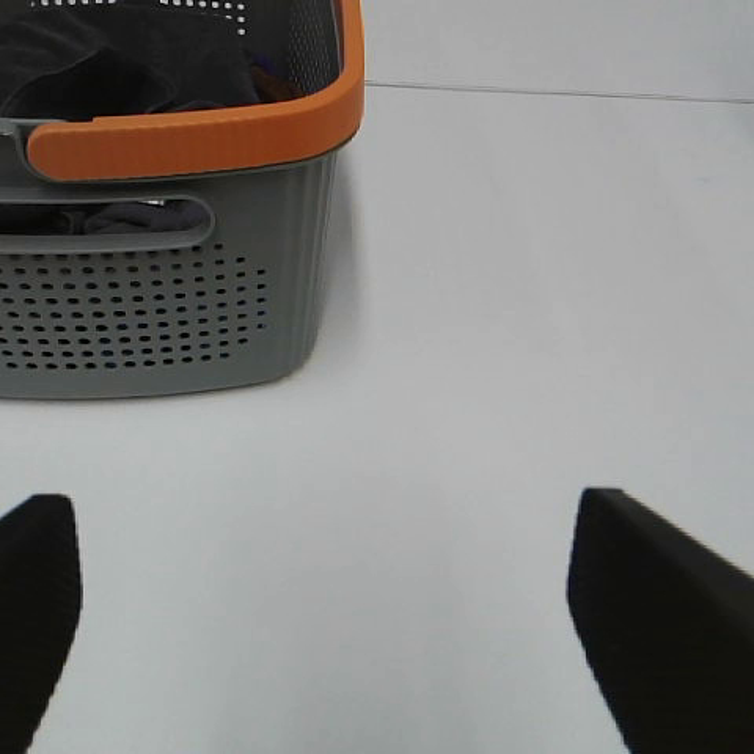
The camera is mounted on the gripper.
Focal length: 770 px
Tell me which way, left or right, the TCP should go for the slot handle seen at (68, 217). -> Left, judging by the image.
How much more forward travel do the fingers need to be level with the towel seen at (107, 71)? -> Roughly 42.4 cm.
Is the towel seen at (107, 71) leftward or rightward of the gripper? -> Left, no doubt.
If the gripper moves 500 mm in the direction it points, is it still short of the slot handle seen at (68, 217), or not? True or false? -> false
